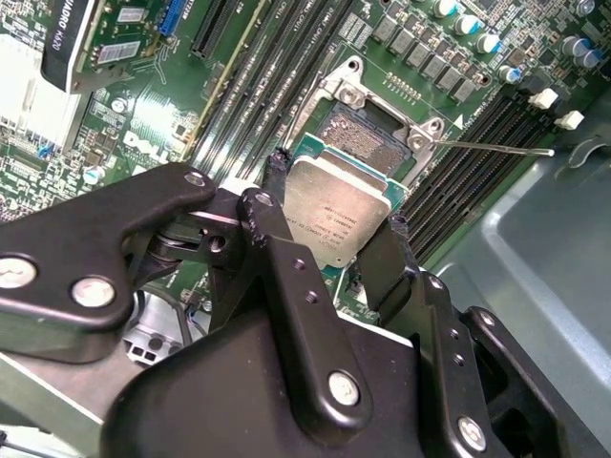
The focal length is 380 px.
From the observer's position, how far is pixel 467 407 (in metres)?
0.074

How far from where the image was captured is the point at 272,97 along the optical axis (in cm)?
19.6

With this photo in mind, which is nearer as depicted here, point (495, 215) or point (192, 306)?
point (495, 215)

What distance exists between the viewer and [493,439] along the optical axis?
0.070 meters

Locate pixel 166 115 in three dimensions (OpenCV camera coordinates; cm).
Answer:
(-7.4, -6.0, 20.2)

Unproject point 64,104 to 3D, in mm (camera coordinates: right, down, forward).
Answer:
(-122, -62, 190)

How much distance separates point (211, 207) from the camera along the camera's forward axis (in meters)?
0.109

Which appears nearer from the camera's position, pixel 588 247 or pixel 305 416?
pixel 305 416

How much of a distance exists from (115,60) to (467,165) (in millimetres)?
184

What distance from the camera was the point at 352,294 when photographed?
0.792 feet

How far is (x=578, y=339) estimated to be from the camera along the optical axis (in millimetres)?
153

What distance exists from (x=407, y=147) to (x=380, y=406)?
16.4cm

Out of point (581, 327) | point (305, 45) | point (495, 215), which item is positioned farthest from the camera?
point (495, 215)

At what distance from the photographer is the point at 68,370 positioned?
5.8 centimetres

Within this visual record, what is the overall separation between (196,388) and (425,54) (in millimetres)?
183

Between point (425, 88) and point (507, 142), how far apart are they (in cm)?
5.8

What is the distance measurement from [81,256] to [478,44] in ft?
0.648

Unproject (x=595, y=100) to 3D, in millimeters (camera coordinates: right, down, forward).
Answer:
(156, -68, 201)

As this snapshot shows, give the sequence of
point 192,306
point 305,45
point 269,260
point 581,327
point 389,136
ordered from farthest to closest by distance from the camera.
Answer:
point 192,306, point 389,136, point 305,45, point 581,327, point 269,260

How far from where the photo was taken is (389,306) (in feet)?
0.422

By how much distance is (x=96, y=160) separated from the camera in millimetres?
209

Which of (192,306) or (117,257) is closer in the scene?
(117,257)

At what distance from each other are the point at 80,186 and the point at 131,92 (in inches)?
2.66
